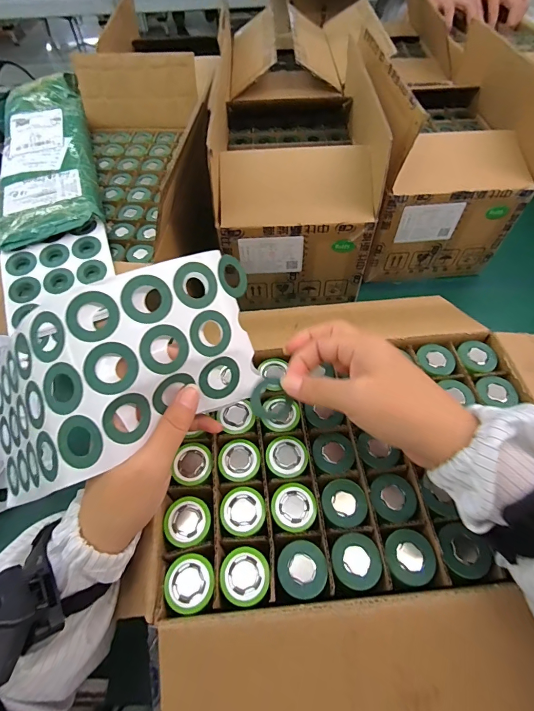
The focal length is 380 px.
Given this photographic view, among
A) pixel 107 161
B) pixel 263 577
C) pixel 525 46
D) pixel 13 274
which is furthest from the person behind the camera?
pixel 525 46

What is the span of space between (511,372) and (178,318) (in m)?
0.28

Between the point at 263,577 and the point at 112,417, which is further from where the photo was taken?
the point at 263,577

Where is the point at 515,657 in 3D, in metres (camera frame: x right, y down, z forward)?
(0.142, 0.172, 0.229)

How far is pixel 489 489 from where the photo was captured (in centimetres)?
19.9

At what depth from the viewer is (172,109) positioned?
0.56 m

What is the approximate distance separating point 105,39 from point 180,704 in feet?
2.94

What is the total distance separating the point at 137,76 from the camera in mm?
520

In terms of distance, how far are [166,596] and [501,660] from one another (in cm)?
20.1

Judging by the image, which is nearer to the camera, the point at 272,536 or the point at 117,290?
the point at 117,290

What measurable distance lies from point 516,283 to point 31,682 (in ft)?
2.28

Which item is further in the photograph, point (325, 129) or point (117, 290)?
point (325, 129)

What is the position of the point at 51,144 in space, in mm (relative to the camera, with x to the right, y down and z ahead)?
(-295, -290, 495)

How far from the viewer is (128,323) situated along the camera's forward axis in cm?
23.4

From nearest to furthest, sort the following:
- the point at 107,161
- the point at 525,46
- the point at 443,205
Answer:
the point at 443,205 → the point at 107,161 → the point at 525,46

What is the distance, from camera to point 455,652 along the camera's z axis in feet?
0.77

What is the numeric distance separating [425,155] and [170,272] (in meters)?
0.41

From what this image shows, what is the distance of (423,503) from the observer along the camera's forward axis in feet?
0.91

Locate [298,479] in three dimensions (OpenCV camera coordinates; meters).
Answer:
(0.023, 0.092, 0.289)

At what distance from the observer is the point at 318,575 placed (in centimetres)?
25.5

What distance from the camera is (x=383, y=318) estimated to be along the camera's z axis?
14.91 inches

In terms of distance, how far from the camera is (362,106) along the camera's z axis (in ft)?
1.60

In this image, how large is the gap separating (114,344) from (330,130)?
1.661ft
